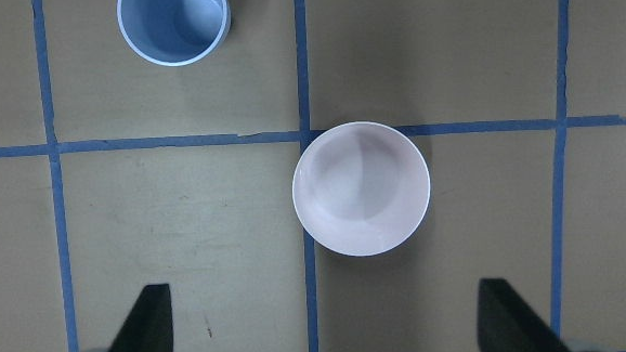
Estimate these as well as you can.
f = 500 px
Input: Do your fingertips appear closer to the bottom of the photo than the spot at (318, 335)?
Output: No.
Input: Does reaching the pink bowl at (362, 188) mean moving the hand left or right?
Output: Looks like right.
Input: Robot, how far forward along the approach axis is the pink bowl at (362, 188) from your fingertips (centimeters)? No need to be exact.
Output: 32 cm or so.
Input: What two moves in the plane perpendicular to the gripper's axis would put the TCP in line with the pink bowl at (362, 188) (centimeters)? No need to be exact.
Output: The gripper should go 6 cm to the right and 5 cm down.
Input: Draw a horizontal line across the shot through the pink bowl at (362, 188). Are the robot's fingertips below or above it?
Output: In the shot, the robot's fingertips are below the pink bowl at (362, 188).
